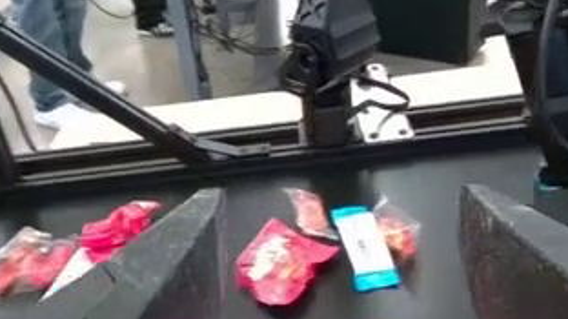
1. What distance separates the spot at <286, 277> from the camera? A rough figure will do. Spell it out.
Nineteen inches.
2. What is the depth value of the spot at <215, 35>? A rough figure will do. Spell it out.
One hundred twelve inches.
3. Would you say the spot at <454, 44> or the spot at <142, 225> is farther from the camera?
The spot at <454, 44>.
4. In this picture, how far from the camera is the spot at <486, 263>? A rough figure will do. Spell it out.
Four inches.
